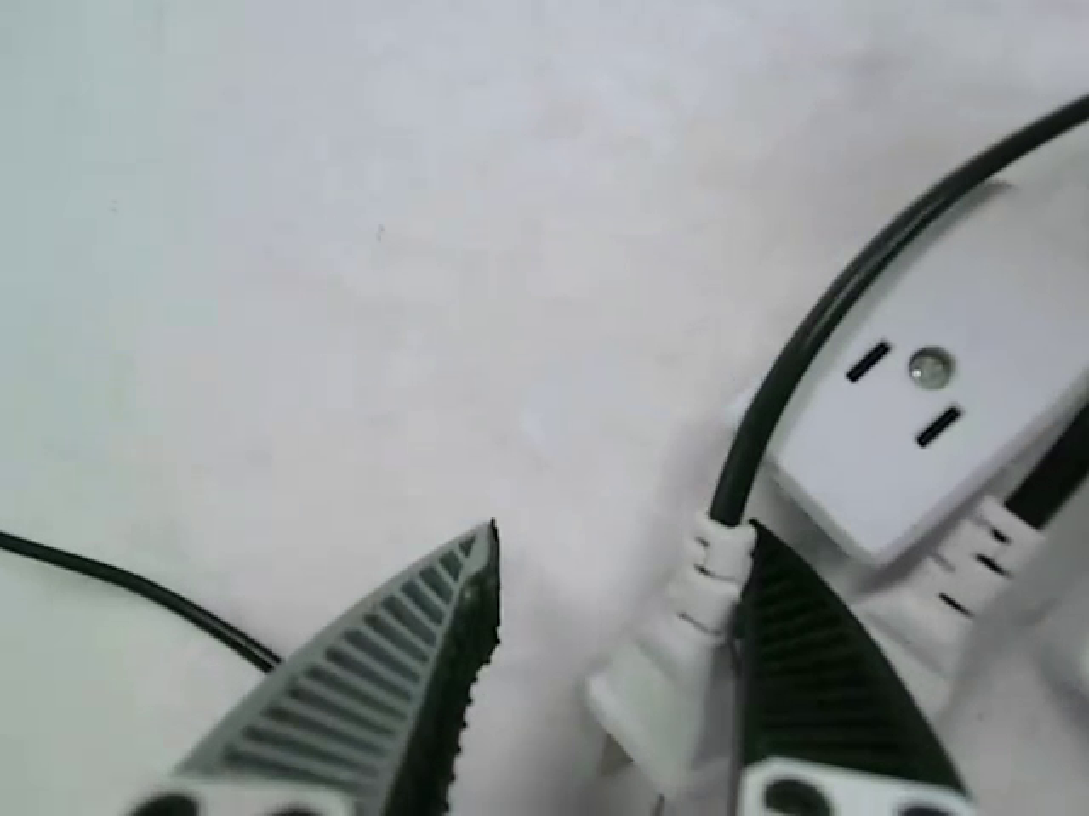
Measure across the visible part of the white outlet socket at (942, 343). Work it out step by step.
True span ≈ 3.0 cm
Endpoints: (885, 276), (1030, 445)
Apparent span = √((1030 − 885)² + (445 − 276)²) = 223 px
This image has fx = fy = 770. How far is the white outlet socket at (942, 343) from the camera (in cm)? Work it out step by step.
Distance = focal length × true span ÷ apparent span = 770 × 3.0 ÷ 223 = 10.4 cm
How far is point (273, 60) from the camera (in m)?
0.17
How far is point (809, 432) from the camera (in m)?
0.11
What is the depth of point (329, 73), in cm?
16.1
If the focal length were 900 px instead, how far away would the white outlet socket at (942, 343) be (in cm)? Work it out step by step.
Distance = focal length × true span ÷ apparent span = 900 × 3.0 ÷ 223 = 12.1 cm
